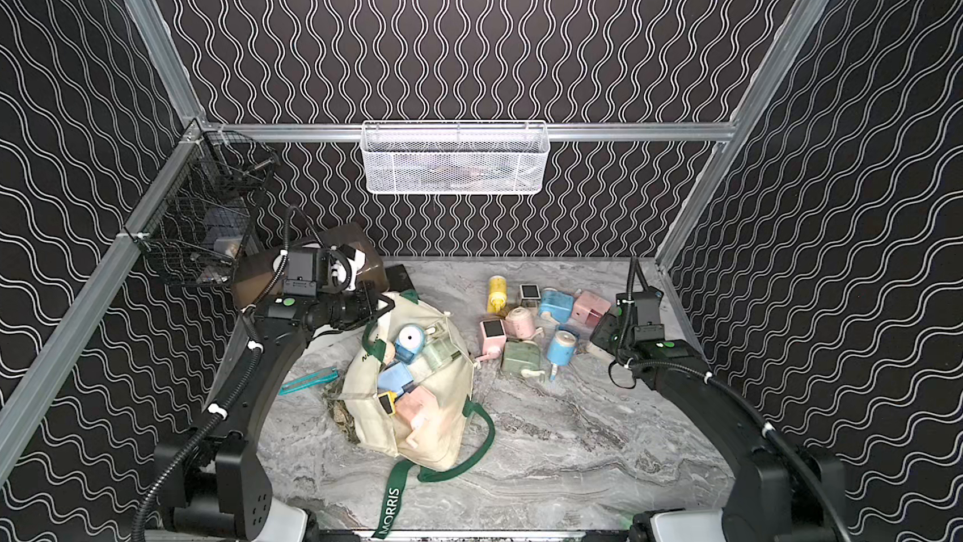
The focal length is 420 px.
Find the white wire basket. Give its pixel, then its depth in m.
(513, 162), 0.885 m
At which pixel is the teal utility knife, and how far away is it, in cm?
(332, 373), 98.6 cm
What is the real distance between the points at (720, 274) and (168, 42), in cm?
128.5
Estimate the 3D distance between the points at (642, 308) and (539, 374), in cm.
33.0
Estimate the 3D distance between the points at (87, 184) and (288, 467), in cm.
60.6
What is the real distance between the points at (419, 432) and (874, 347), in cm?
76.2
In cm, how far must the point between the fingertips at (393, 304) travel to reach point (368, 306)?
11.1
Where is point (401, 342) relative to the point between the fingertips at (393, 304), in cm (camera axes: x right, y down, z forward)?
0.6, 8.2, 10.0
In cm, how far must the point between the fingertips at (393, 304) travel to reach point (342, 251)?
14.0
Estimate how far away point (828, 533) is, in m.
0.43
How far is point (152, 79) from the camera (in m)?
0.82
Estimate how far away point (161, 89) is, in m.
0.85
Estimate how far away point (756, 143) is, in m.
0.91
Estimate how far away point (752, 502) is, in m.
0.43
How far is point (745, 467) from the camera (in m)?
0.44
